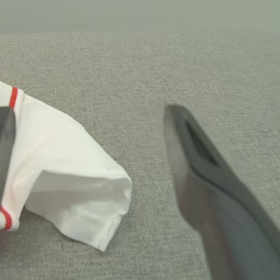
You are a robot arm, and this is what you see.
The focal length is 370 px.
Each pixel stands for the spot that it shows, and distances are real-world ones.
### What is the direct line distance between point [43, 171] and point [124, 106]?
roughly 13.1 centimeters

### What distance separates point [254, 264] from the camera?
7.1 centimeters, roughly.

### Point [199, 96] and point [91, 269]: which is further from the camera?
Point [199, 96] lies farther out.

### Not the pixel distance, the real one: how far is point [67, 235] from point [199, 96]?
About 17.8 centimeters, straight-line.

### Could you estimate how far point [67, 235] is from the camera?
Roughly 21.6 centimeters.

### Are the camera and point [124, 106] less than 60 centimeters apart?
yes

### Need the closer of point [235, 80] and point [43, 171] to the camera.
Point [43, 171], I think.

